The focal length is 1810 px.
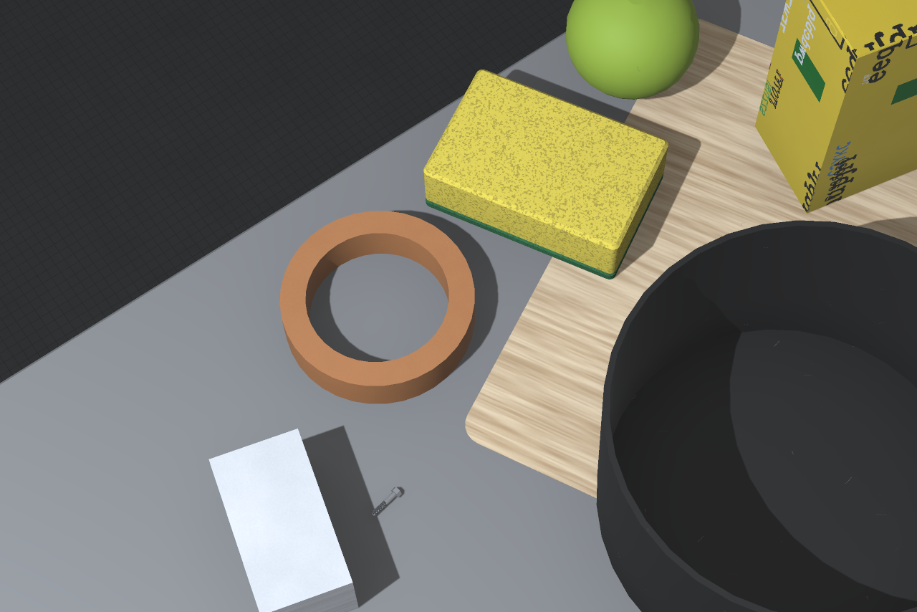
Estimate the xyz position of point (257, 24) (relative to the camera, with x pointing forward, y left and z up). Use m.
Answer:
(2.093, 0.232, 0.324)

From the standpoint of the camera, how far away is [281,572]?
874mm

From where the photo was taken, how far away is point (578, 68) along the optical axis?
3.313 ft

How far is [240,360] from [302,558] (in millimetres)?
138

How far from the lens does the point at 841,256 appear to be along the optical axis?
2.923 feet

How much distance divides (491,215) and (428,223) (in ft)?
0.114

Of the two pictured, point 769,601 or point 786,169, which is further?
point 786,169

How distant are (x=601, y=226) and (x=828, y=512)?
0.189 meters

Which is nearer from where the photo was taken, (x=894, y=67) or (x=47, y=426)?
(x=894, y=67)

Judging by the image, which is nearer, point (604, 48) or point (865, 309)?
point (865, 309)

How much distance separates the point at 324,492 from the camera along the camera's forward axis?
93.7 centimetres

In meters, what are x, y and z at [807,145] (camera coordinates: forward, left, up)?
(0.962, -0.185, 0.085)

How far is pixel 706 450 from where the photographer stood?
0.938m

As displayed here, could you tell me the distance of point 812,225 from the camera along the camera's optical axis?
869 mm

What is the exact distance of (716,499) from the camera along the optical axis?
927 millimetres

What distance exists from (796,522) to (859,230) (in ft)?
0.514

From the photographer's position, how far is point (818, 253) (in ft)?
2.926
